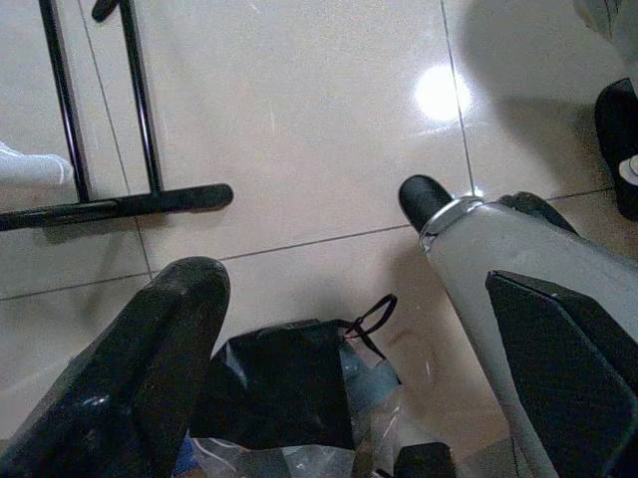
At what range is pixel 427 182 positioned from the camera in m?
0.618

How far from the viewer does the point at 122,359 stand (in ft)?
0.205

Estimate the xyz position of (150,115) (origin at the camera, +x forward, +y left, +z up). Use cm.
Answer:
(67.9, 29.5, 21.2)

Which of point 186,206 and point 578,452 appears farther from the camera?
point 186,206

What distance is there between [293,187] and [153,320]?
600 mm

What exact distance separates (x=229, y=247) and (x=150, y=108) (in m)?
0.273

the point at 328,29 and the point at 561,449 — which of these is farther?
the point at 328,29

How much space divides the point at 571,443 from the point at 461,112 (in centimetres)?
59.0

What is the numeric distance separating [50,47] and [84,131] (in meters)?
0.140

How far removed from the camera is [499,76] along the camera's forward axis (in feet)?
1.888

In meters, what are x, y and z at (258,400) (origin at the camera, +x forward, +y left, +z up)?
(0.529, 0.085, -0.214)

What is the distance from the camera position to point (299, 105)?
2.081ft

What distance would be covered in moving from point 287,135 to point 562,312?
608 millimetres

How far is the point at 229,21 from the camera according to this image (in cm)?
62.6

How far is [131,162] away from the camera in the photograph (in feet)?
2.310

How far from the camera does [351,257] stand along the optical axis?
2.208 ft

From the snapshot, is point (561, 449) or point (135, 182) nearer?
point (561, 449)

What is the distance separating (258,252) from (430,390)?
378 millimetres

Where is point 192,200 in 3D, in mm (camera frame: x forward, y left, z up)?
(684, 222, 66)

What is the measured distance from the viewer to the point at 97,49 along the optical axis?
664mm

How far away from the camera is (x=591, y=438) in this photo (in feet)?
0.226
